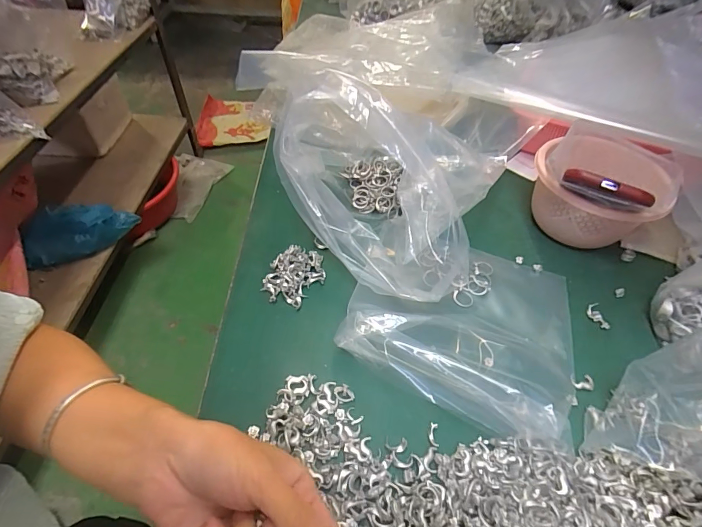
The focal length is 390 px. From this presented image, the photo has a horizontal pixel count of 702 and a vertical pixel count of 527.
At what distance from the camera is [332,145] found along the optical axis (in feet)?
1.910

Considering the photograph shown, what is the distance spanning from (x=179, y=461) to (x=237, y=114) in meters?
1.919

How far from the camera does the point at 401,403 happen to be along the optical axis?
1.173 feet

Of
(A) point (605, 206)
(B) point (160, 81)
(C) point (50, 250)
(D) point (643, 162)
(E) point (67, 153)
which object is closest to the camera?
(A) point (605, 206)

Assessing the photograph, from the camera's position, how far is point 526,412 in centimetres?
32.1

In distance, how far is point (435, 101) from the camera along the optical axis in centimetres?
60.9

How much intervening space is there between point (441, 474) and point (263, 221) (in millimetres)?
339

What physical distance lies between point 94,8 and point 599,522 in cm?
162.4

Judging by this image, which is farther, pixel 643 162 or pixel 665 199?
pixel 643 162

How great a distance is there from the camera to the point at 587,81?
56.5 cm

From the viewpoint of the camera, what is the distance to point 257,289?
42.4 cm

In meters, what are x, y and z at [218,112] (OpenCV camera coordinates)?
(-0.671, -0.764, 1.912)

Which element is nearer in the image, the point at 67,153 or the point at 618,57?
the point at 618,57

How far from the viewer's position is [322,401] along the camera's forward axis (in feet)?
1.145

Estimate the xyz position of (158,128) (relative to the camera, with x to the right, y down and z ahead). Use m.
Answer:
(-0.727, -0.509, 1.422)

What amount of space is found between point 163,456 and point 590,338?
40.3 centimetres

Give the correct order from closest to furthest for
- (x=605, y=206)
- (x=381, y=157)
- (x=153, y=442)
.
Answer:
(x=153, y=442) → (x=605, y=206) → (x=381, y=157)

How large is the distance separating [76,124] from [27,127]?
610 mm

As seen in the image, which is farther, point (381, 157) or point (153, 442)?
point (381, 157)

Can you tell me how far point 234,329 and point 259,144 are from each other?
150.8 centimetres

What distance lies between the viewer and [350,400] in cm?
35.5

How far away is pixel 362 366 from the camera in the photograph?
375 millimetres

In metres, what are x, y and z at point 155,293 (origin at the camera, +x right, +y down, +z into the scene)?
(-0.641, 0.096, 1.257)
